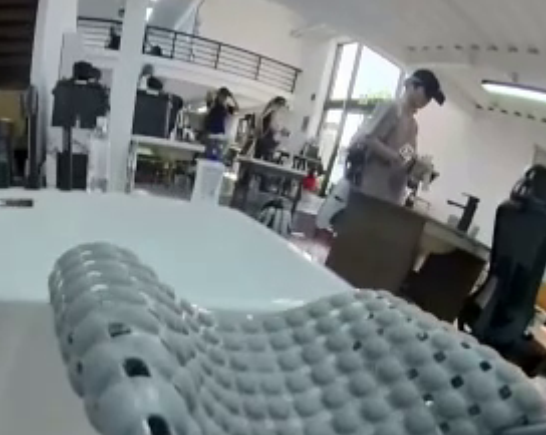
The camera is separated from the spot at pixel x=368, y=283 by 1.517 m.
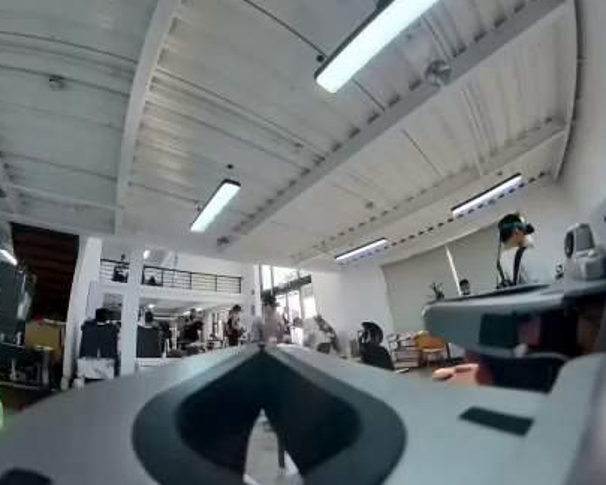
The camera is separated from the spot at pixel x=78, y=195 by 2.029 m.
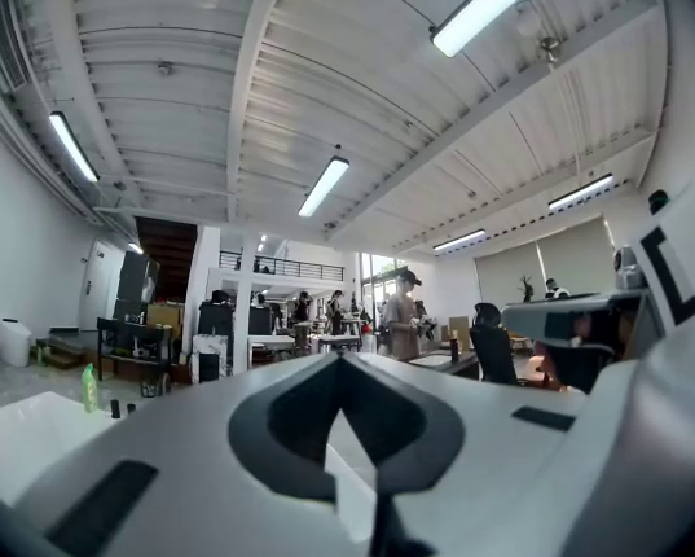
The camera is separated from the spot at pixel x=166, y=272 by 3.184 m.
